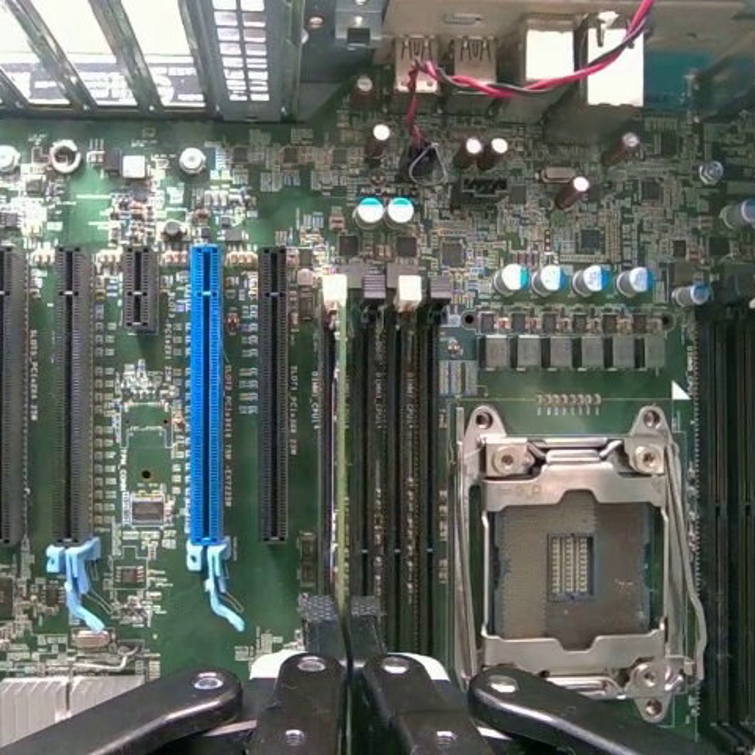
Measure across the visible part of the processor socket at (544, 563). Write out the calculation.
Actual size ≈ 7.8 cm
Opposite edges: (455, 563), (689, 563)
Apparent size = 689 - 455 = 234 px
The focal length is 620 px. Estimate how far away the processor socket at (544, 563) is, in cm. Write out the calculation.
Distance from the camera = focal length · actual size / apparent size = 620 · 7.8 / 234 = 20.7 cm
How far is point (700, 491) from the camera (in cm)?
20.2
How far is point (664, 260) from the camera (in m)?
0.203
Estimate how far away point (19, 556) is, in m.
0.192
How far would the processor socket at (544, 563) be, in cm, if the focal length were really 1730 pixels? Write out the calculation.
Distance from the camera = focal length · actual size / apparent size = 1730 · 7.8 / 234 = 57.7 cm
